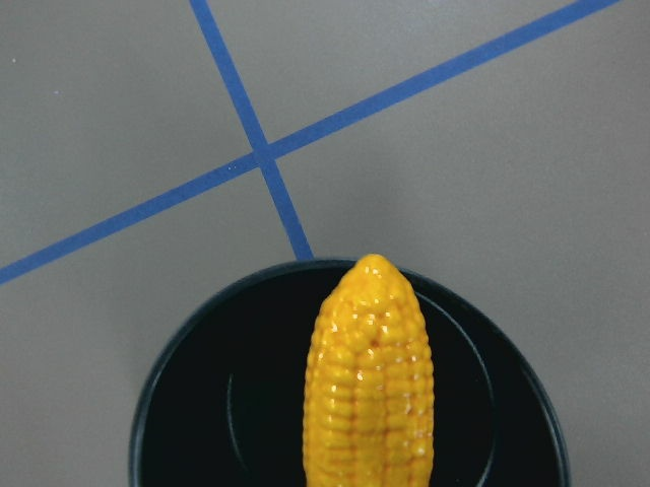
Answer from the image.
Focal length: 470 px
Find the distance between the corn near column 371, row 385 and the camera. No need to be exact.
Approximately 5 inches.

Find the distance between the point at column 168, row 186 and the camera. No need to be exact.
Approximately 11 inches.

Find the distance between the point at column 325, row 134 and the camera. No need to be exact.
Approximately 11 inches.

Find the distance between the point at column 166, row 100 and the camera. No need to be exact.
Approximately 11 inches.

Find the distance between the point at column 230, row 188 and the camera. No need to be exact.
Approximately 11 inches.

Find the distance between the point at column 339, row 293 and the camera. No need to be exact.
Approximately 6 inches.

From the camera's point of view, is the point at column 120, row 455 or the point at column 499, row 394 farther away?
The point at column 120, row 455.

